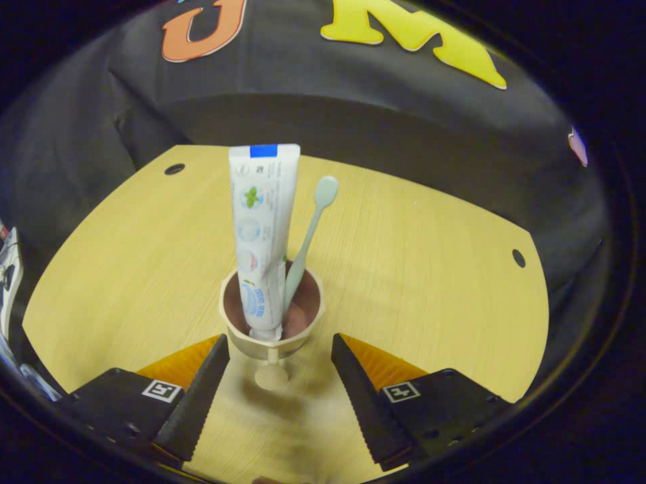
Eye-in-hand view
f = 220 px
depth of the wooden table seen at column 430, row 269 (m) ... 0.285
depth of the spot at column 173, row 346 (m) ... 0.166
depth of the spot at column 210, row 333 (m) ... 0.188
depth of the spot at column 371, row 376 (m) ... 0.090
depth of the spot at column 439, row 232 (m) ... 0.341
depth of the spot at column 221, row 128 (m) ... 0.435
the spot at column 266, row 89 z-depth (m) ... 0.341
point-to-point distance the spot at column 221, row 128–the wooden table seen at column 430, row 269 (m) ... 0.573
